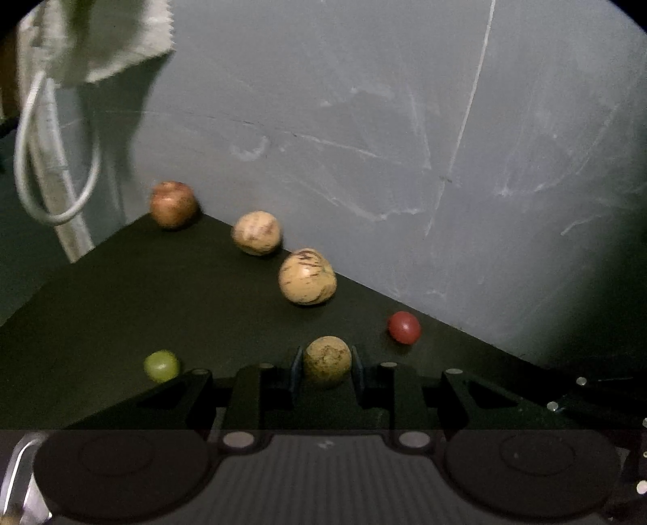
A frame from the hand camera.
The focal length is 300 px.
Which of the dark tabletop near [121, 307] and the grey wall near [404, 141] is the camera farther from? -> the dark tabletop
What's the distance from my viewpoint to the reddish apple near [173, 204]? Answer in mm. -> Its depth is about 323 mm.
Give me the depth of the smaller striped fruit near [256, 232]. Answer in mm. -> I'd say 303 mm.
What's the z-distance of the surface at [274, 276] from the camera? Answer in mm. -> Its depth is about 320 mm.
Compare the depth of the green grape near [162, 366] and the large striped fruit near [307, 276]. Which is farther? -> My answer is the large striped fruit.
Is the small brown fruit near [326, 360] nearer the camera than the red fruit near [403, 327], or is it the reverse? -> The small brown fruit is nearer the lens.
